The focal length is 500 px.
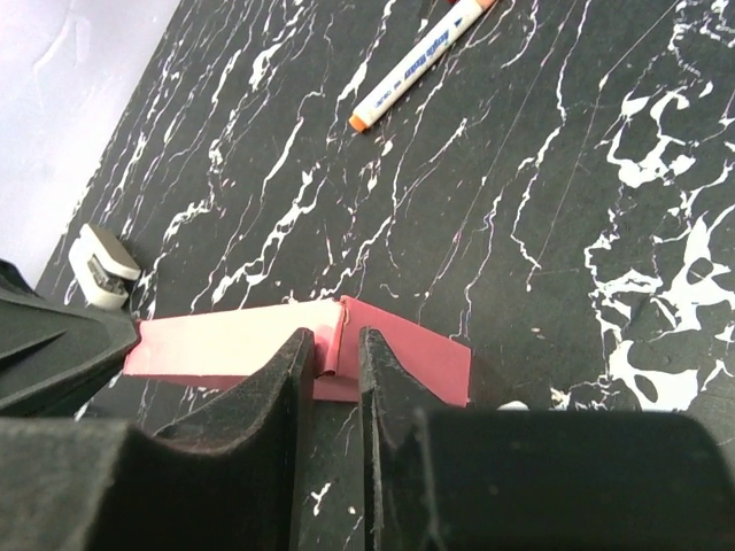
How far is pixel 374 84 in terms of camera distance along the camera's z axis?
1.000ft

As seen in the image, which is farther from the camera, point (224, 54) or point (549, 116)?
point (224, 54)

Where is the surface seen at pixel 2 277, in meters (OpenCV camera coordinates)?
(-0.189, 0.001, 0.253)

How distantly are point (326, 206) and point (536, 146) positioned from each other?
0.12 m

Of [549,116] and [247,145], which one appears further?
[247,145]

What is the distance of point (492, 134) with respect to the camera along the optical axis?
23.7 centimetres

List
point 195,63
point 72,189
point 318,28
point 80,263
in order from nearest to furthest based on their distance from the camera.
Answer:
point 318,28 < point 80,263 < point 195,63 < point 72,189

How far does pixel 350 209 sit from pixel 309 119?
91 millimetres

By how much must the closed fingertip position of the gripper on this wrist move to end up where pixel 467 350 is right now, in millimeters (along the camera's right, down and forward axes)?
(51, 12, 55)

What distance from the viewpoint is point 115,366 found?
223mm

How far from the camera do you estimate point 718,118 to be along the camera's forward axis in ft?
0.58

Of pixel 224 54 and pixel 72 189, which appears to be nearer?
pixel 224 54

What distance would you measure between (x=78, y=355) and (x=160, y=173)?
27.9 centimetres

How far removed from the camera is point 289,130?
0.34 meters

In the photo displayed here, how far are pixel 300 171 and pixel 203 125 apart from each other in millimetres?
161

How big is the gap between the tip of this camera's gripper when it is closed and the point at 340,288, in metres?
0.12

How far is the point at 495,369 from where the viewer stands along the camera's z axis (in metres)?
0.20

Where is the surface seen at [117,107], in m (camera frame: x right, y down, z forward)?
(-0.301, -0.203, 0.594)

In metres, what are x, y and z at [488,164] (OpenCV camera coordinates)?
(0.056, -0.052, 0.233)

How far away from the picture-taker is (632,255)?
0.592ft

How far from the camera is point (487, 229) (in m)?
0.22

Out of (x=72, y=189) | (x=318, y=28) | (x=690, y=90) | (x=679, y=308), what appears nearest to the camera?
(x=679, y=308)

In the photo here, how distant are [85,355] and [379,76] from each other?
223mm

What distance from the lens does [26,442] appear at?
3.2 cm

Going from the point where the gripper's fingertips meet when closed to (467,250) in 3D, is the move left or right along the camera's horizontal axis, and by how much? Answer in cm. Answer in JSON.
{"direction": "right", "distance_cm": 5.5}

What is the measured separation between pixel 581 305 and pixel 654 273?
0.03m

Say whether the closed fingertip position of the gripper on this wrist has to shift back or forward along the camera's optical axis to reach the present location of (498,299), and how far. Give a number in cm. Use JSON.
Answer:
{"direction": "forward", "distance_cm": 5.8}
